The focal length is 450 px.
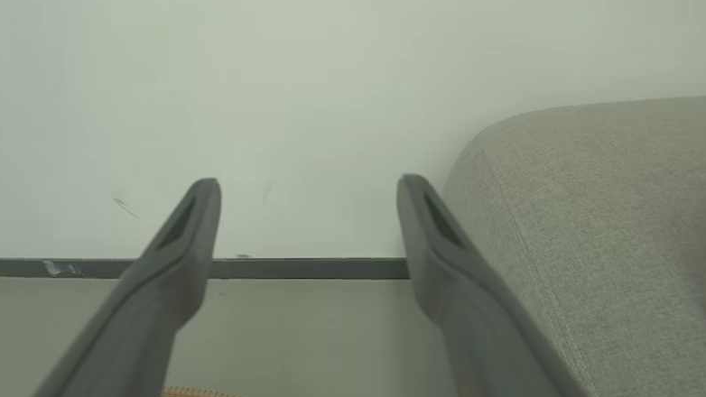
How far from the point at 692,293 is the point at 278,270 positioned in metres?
0.573

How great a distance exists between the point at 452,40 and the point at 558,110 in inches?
5.22

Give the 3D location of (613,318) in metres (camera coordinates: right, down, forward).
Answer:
(0.143, 0.066, 0.272)

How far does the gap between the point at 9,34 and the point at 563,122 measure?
0.663 meters

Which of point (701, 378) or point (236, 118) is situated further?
point (236, 118)

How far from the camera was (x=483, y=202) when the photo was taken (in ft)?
1.372

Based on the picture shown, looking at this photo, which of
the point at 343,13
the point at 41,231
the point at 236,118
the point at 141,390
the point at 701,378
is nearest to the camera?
the point at 141,390

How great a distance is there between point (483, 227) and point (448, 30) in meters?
0.234

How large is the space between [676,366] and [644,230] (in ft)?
0.316

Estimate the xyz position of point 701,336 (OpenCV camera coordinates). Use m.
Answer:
(0.172, 0.068, 0.247)

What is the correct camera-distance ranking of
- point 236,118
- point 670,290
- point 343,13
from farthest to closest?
point 236,118 → point 343,13 → point 670,290

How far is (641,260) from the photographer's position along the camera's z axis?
292 millimetres

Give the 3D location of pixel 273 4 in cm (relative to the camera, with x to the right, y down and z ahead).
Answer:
(-8.9, -22.2, 48.7)

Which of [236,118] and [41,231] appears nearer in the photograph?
[236,118]

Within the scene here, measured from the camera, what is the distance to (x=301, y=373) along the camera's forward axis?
620 mm

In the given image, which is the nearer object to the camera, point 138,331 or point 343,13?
point 138,331

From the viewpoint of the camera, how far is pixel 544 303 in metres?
0.304

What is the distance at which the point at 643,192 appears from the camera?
0.337 meters

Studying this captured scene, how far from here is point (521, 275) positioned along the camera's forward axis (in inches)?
13.07

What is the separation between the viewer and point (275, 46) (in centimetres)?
51.6

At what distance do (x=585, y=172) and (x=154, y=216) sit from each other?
59.1 centimetres

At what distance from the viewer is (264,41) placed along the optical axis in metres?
0.512

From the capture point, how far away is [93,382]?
0.189 feet
